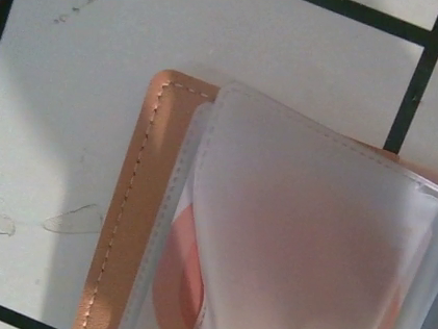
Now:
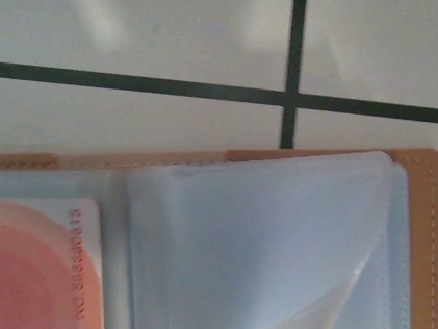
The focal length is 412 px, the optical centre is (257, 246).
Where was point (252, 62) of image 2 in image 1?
out of view
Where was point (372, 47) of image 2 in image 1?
out of view
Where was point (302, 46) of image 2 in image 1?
out of view
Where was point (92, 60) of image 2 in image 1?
out of view
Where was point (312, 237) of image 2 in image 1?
out of view
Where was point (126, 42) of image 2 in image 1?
out of view
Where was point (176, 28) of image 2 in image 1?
out of view
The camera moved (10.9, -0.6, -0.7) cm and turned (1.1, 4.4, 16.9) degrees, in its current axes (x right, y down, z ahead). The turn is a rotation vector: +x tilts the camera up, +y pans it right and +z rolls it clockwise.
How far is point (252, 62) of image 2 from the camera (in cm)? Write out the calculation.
In image 1: out of view, so can't triangulate
Depth: about 10.9 cm
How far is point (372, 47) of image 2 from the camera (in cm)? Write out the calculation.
In image 1: out of view, so can't triangulate
Depth: about 11.0 cm
